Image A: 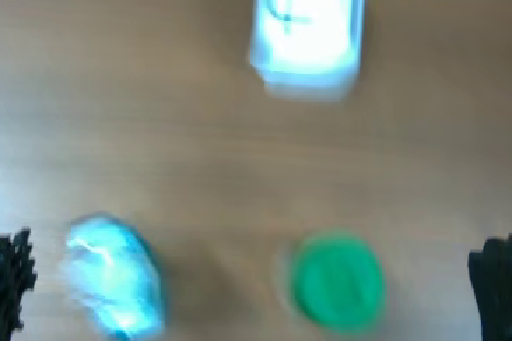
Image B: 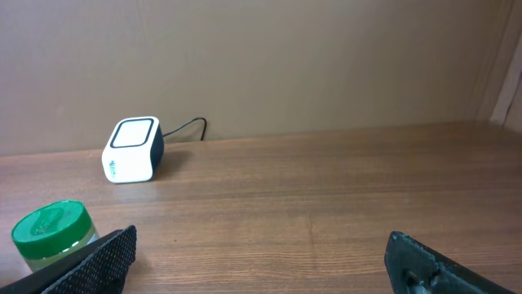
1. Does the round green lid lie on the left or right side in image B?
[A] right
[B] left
[B] left
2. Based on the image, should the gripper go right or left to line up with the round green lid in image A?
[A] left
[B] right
[B] right
